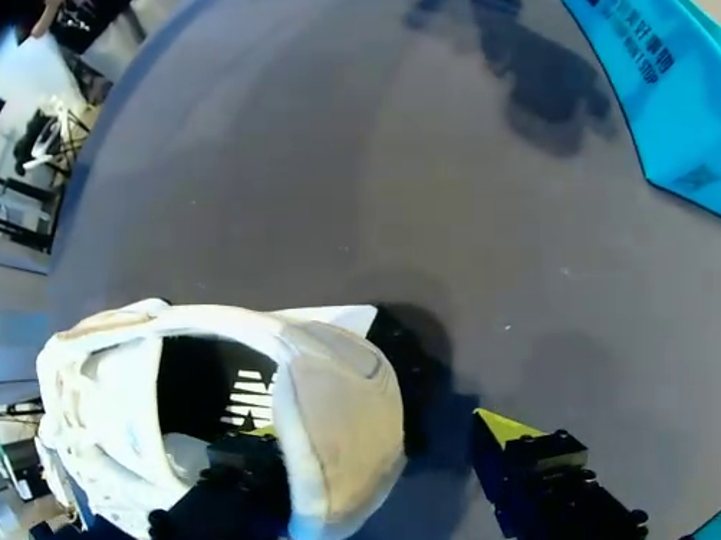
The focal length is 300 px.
**Point (x=489, y=104) is how far from the camera?
A) 0.09 m
B) 0.19 m
C) 0.13 m**
B)

**Between point (x=303, y=282) and point (x=260, y=420), what's closest to the camera?
A) point (x=303, y=282)
B) point (x=260, y=420)**
B)

**Ranking point (x=410, y=401) and point (x=392, y=140) by distance from the camera, which comes out farther?
A) point (x=410, y=401)
B) point (x=392, y=140)**
B)

**what is distance between point (x=303, y=282) and point (x=392, y=140)
A) 0.02 m
B) 0.03 m
C) 0.11 m
D) 0.06 m**
C)

